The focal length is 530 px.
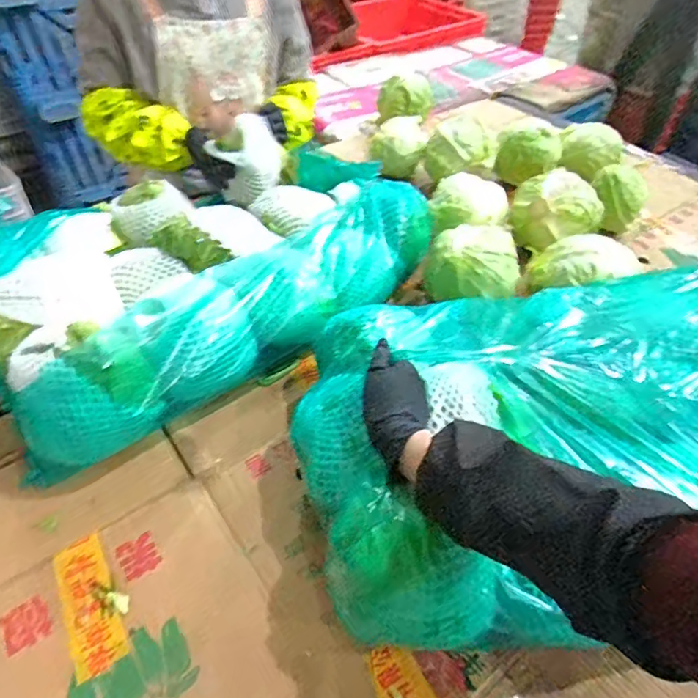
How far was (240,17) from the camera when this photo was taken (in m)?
0.970

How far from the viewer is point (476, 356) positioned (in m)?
0.605

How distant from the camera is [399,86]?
1287 millimetres

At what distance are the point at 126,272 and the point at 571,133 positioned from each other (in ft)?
3.305

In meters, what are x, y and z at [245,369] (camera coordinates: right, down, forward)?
(-0.137, 0.028, 0.700)

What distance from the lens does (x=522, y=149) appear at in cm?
111.2

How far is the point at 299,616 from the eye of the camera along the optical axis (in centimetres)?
55.6

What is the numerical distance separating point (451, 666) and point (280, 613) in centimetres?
18.2

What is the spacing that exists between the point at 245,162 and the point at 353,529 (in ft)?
2.188

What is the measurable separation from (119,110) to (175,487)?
0.731m

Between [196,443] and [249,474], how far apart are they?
0.079 metres

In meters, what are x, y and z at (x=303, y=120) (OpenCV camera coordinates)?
(-0.097, -0.489, 1.127)

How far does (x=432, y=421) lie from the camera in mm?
566

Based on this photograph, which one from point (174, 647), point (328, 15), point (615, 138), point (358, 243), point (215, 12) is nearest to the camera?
point (174, 647)

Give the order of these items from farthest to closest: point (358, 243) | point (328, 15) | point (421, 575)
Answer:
point (328, 15) → point (358, 243) → point (421, 575)

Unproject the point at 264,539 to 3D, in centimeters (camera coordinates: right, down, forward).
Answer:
(-9.8, 22.0, 60.8)

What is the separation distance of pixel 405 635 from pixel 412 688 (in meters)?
0.111

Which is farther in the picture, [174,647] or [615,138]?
[615,138]

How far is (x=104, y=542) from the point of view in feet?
1.926

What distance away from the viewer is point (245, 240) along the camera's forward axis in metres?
0.810

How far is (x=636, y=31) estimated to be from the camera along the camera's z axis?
7.464ft

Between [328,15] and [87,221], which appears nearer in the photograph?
[87,221]

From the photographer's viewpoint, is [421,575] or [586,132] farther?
[586,132]
